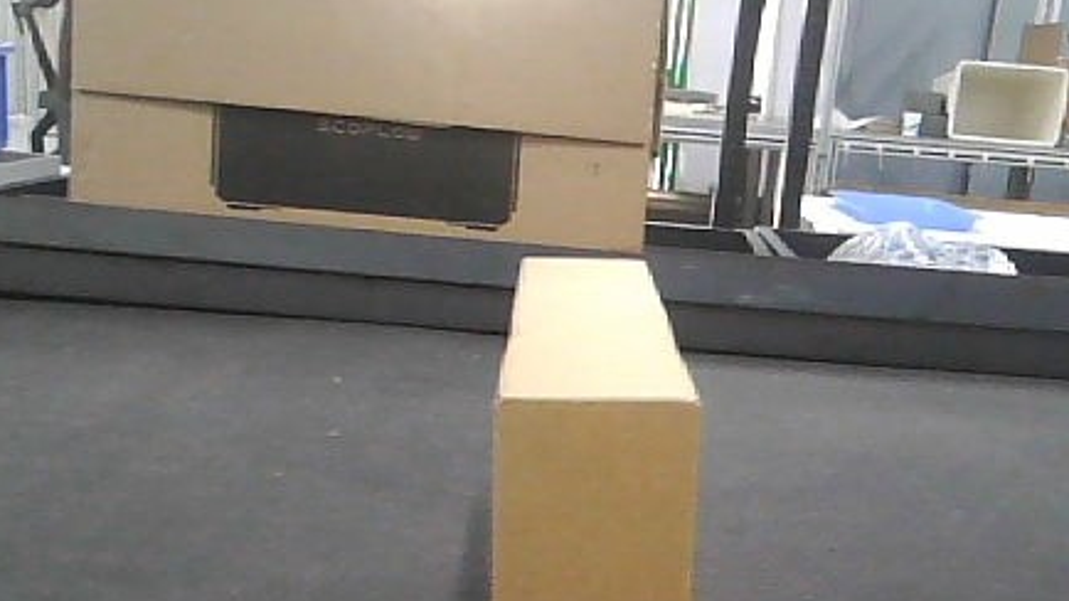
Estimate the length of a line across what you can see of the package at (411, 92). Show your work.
Physical span ≈ 47.6 cm
Endpoints: (70, 60), (656, 116)
Apparent span = √((656 - 70)² + (116 - 60)²) = 589 px
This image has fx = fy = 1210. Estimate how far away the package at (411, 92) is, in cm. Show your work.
Distance from the camera = focal length × physical span / apparent span = 1210 × 47.6 / 589 = 97.8 cm
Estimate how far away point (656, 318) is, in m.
0.414
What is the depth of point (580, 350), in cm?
36.4
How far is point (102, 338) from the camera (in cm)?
91.5
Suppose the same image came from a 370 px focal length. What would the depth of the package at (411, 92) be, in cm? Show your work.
Distance from the camera = focal length × physical span / apparent span = 370 × 47.6 / 589 = 29.9 cm
